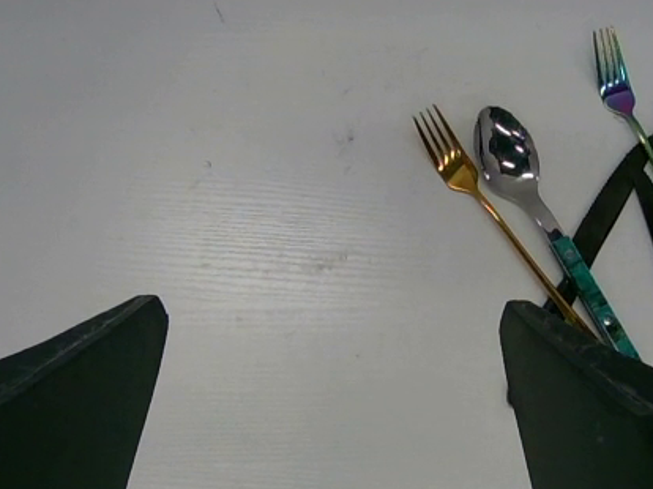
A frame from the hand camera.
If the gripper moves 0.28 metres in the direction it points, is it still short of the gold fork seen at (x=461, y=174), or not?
No
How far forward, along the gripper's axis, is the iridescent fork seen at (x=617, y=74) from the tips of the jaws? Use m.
0.282 metres
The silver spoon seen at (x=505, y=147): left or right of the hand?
Right
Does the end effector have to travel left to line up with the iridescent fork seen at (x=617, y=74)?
No
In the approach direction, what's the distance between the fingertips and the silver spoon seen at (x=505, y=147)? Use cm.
21.5 centimetres
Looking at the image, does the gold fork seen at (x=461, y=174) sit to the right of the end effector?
Yes
